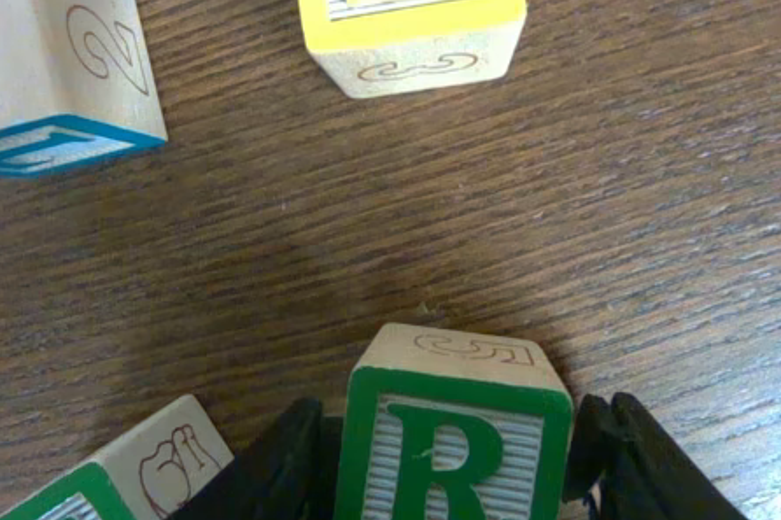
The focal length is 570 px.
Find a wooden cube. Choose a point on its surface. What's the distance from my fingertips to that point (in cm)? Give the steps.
Where the fingertips would meet: pixel (424, 431), depth: about 9.5 cm
Wooden cube: pixel (459, 414), depth: about 7.7 cm
Ahead = object depth - fingertip depth = 7.7 - 9.5 = -1.8 cm
Right of the fingertips: about 0.5 cm
Down from the fingertips: about -0.9 cm
Distance = sqrt(ahead^2 + right^2 + down^2) = sqrt((-1.8)^2 + 0.5^2 + (-0.9)^2) = 2.1 cm
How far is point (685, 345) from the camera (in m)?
0.109
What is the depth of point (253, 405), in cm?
11.3
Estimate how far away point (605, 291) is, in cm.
11.0
